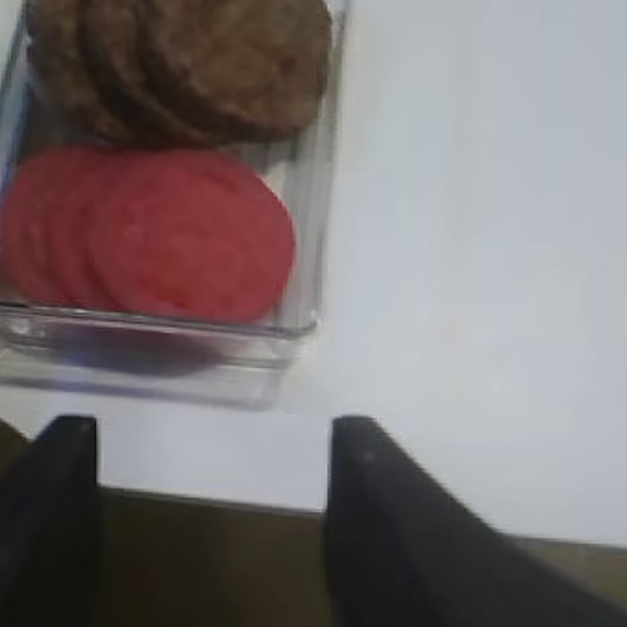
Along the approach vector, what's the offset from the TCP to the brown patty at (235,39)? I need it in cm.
~26.9 cm
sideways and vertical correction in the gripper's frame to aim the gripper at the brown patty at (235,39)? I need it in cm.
right by 0.9 cm, then up by 3.8 cm
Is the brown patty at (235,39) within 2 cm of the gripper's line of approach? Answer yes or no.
no
